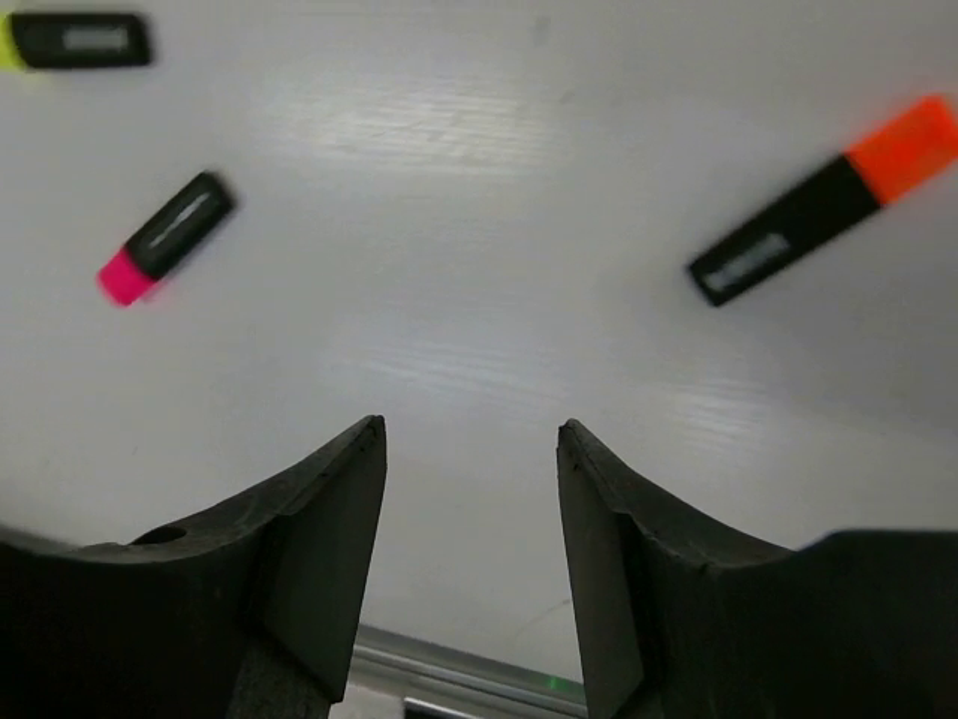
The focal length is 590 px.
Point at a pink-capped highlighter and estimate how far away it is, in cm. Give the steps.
Location: (201, 205)
Endpoints: (148, 220), (183, 259)
Span in the image = sqrt((183 - 148)**2 + (259 - 220)**2) = 52 px
Physical span ~ 2.7 cm
Depth = focal length * physical span / span in the image = 590 * 2.7 / 52 = 30.6 cm
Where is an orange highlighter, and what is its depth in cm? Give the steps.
Location: (916, 146)
Endpoints: (810, 177), (845, 229)
Span in the image = sqrt((845 - 810)**2 + (229 - 177)**2) = 63 px
Physical span ~ 2.4 cm
Depth = focal length * physical span / span in the image = 590 * 2.4 / 63 = 22.5 cm
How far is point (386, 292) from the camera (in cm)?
30.8
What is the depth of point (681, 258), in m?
0.260
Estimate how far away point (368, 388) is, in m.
0.334
